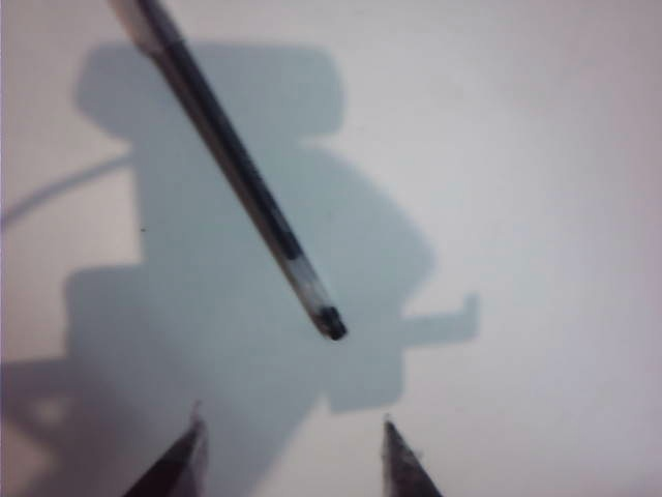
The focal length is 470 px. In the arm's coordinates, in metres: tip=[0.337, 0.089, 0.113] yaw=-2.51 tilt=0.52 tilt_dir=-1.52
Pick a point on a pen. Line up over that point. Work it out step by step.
Pen: at (152, 30)
Going straight down, the gripper lands at: (248, 320)
Gap right in the picture ≈ -0.030 m
Gap up in the picture ≈ 0.098 m
Picture right, in the arm's axes = (cos(yaw), sin(yaw)) = (cos(-2.51), sin(-2.51)) = (-0.807, -0.590)
Picture up, in the arm's axes = (-sin(yaw), cos(yaw)) = (0.590, -0.807)
Move = gap right × picture right + gap up × picture up = -0.030 × (-0.807, -0.590) + 0.098 × (0.590, -0.807) = (0.082, -0.061) m
Target = tip + move = (0.337, 0.089) + (0.082, -0.061) = (0.419, 0.028) m
Length of the move = √(0.082² + (-0.061)²) = 0.102 m
Already lined up (within 0.02 m)? 0.102 ≥ 0.02, so no
